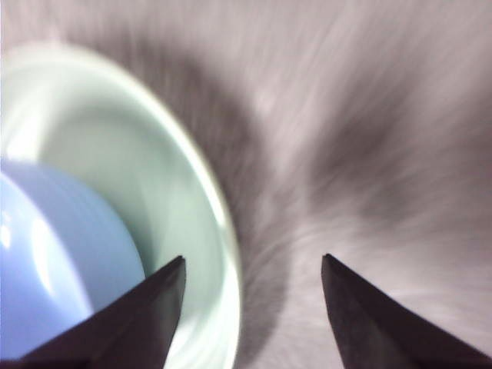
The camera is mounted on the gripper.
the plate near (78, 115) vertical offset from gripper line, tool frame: 4 cm up
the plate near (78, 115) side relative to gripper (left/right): left
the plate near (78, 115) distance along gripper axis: 8 cm
